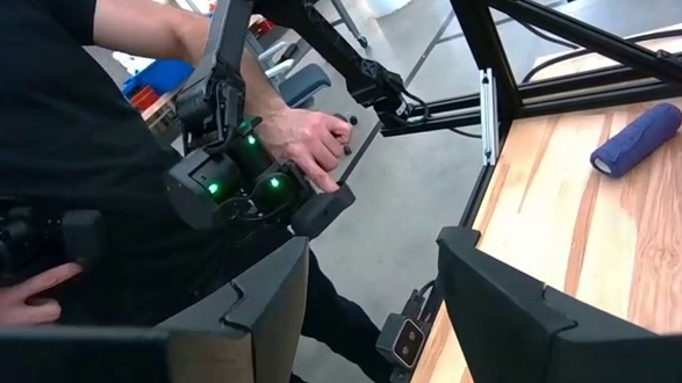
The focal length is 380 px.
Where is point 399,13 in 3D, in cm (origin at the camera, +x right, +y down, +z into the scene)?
(72.4, -222.1, 464.0)

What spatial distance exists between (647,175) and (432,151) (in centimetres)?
190.3

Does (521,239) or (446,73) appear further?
(446,73)

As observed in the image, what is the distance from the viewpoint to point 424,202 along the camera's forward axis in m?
2.025

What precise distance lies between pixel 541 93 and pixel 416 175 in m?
1.613

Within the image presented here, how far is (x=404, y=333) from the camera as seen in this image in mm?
426

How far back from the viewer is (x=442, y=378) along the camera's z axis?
40.9 centimetres

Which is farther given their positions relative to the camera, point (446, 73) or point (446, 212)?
point (446, 73)

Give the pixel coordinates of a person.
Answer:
[71,128]

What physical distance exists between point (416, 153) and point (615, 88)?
185.4cm

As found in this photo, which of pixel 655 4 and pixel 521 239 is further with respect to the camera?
pixel 655 4

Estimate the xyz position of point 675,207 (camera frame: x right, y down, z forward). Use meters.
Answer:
(0.359, 0.017, 0.401)

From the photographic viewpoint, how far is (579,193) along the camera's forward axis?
1.564 ft

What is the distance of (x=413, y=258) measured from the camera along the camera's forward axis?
179.7cm

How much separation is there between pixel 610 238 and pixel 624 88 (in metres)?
0.254

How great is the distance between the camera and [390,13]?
479.5cm

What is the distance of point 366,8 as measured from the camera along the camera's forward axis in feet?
16.465

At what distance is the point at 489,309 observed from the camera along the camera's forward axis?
3.03 inches
